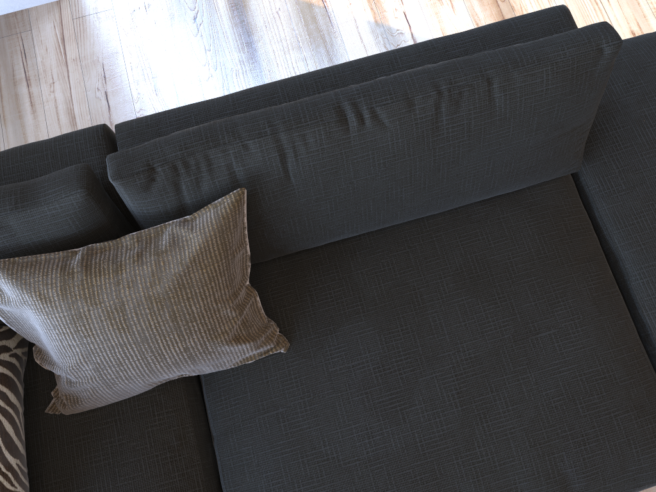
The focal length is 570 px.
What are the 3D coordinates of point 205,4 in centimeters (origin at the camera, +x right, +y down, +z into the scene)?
(-41, -83, 190)

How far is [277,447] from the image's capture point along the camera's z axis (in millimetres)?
1152

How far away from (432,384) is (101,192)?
0.74 metres

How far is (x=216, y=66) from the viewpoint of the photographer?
1.83 meters

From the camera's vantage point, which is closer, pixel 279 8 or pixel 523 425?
pixel 523 425

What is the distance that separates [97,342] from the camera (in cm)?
102

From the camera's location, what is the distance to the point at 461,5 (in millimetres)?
1858

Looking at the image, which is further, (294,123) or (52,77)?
(52,77)

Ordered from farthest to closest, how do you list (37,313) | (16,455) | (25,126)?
(25,126) > (16,455) > (37,313)

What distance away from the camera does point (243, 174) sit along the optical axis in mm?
1027

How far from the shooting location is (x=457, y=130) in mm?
1056

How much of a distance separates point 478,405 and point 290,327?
42cm

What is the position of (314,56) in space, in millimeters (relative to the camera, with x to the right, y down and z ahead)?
(-44, -637, 1828)

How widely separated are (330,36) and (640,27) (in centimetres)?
99

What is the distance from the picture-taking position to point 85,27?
1.89m

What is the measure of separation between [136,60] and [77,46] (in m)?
0.21

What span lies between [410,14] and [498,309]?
43.9 inches

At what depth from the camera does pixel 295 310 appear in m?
1.23

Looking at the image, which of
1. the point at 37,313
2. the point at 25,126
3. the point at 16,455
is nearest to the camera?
the point at 37,313

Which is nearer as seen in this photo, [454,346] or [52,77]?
[454,346]

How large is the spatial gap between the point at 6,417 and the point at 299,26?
4.63ft

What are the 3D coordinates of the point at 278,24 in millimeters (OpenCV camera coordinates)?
(-163, -758, 1865)

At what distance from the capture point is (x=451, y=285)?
1.23 metres
